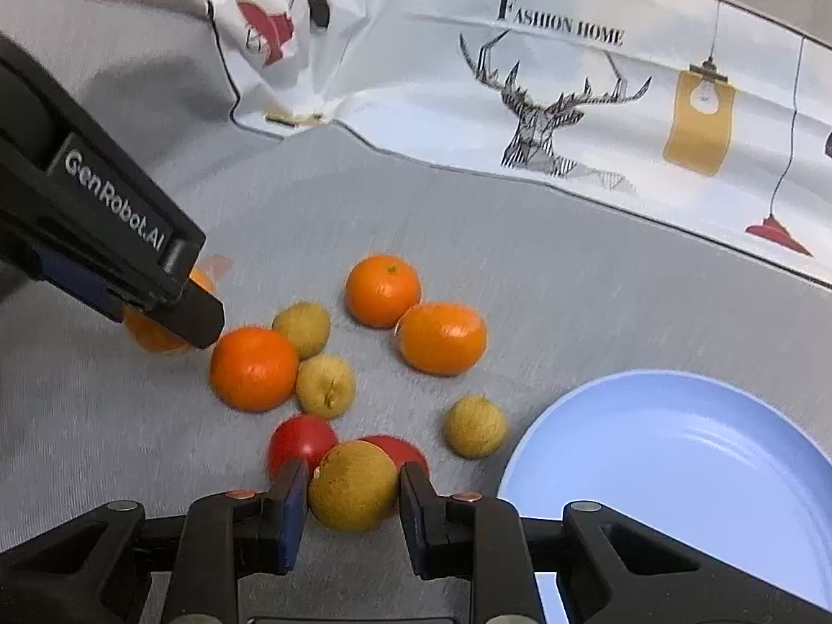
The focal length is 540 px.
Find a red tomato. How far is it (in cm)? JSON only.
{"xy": [306, 436], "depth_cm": 20.4}
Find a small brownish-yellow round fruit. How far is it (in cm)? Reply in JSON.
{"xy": [353, 485], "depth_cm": 14.0}
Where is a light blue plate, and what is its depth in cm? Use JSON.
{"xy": [681, 453], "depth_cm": 22.2}
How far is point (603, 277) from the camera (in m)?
0.328
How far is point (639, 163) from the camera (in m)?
0.441
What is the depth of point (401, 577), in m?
0.190
